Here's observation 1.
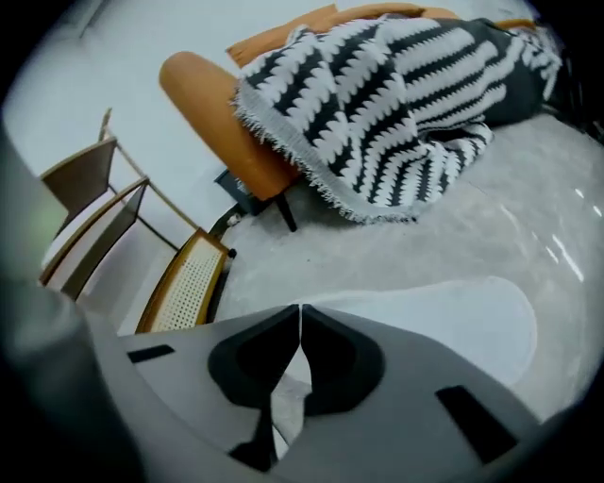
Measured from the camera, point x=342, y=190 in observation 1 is 9.5 inches away.
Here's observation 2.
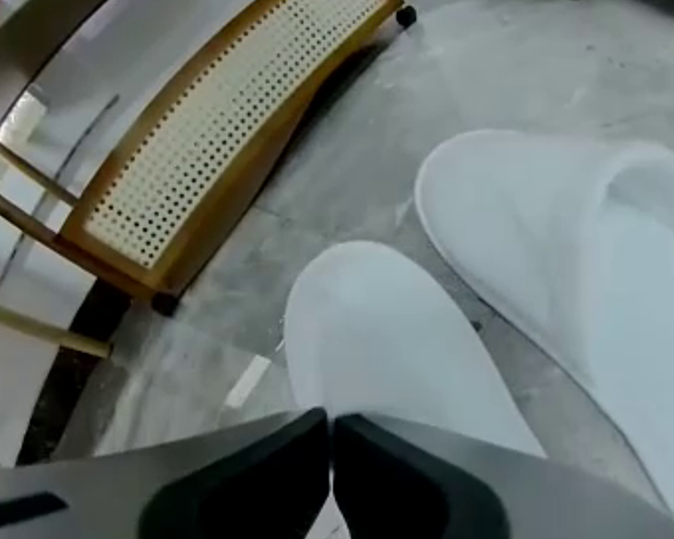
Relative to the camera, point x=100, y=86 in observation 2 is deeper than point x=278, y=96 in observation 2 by 2.5 inches.
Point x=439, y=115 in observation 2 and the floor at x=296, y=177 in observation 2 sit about 7.6 inches from each other.
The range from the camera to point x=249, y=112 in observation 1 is 6.4 inches.
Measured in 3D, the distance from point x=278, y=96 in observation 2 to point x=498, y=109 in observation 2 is 11.5 inches.
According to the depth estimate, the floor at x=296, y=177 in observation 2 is 14.9 inches from the camera.
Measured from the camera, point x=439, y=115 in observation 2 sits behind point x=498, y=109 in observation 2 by 1.9 inches.
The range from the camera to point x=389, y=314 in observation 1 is 6.4 inches.
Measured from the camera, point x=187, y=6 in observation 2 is 18.6 inches away.
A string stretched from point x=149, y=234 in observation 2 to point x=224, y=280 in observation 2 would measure 4.7 inches.
